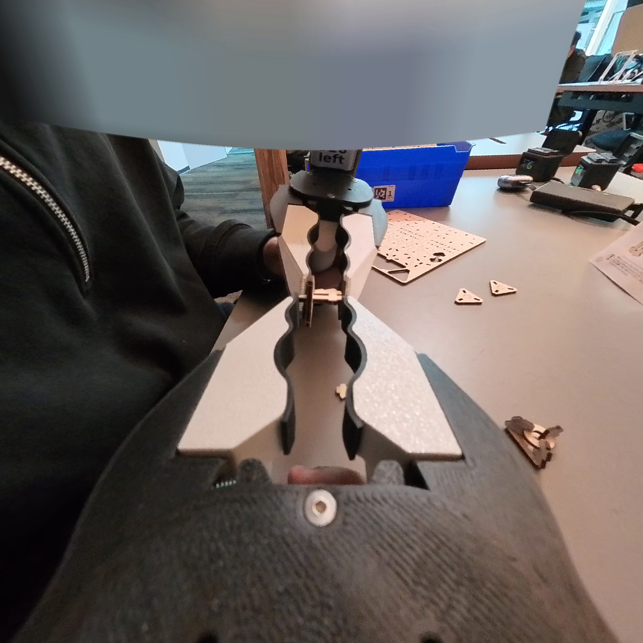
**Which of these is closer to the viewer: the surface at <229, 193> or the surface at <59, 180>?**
surface at <59, 180>

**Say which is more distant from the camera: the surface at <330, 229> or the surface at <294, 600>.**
surface at <330, 229>

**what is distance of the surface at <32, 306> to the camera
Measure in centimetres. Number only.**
15.3

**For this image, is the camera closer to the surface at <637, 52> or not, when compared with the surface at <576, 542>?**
no

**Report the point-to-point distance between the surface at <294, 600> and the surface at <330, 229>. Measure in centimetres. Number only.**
23.4

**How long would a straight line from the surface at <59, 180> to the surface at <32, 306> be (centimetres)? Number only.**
8.1

